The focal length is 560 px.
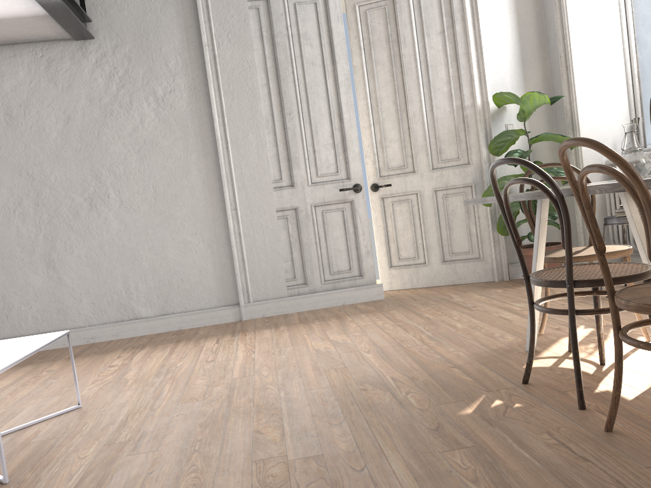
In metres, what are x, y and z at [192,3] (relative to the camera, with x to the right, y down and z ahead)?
(-1.10, -2.02, 4.64)

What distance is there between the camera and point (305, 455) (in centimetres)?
191

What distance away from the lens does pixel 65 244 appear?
4606 mm

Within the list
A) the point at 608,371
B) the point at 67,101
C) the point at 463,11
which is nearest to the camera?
the point at 608,371

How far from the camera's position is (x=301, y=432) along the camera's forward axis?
83.4 inches

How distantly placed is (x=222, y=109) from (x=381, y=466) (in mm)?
3618

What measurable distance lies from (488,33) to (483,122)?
771 millimetres

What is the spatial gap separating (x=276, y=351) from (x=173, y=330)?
1.57m

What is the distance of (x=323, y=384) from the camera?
2673 mm

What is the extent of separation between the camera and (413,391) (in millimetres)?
2408

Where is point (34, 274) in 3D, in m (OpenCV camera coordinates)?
(-2.37, 0.21, 4.59)

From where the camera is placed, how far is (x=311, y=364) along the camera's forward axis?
10.1 ft

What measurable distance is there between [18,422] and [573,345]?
2516mm

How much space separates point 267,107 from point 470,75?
1.80 meters

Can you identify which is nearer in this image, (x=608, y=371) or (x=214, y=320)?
(x=608, y=371)

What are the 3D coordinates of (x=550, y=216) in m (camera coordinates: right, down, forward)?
(1.80, -0.25, 4.51)

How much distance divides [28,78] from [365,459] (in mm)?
4209

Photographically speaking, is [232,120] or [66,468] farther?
[232,120]

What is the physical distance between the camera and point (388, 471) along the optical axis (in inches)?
67.6

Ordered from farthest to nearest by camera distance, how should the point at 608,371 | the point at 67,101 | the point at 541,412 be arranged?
the point at 67,101 > the point at 608,371 > the point at 541,412

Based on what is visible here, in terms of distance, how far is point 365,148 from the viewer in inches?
208

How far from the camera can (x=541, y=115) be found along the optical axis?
5040mm

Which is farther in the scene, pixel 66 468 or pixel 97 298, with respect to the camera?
pixel 97 298
